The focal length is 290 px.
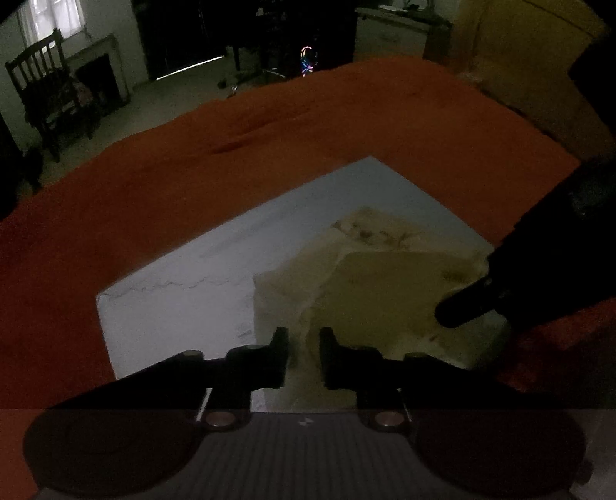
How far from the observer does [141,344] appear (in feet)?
0.648

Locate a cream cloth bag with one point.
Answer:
(370, 285)

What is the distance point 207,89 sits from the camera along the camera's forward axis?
5.769ft

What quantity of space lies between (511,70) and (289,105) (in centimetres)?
68.9

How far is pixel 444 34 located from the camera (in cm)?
62.9

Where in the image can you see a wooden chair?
(46, 89)

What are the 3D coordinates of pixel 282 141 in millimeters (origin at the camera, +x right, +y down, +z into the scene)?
(-37, -183, 407)

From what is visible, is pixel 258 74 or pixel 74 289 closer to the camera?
pixel 74 289

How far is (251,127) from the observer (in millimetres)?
442

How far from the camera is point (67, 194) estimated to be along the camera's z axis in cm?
36.8

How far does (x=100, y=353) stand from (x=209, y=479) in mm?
267

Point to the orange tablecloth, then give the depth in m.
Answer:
[193, 165], 0.381 m

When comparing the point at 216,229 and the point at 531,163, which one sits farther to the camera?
the point at 531,163

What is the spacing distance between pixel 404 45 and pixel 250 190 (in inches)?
35.20

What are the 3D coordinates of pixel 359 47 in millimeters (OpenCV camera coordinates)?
(215, -878, 914)

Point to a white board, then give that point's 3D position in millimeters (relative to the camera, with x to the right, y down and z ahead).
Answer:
(185, 292), at (-102, 25, 225)

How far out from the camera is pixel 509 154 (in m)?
0.409

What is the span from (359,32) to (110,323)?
124.7cm

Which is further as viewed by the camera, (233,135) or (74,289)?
(233,135)

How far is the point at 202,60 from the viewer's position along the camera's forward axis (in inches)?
84.52

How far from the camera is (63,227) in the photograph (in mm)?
322

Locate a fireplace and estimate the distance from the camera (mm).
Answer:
(96, 77), 1524 mm
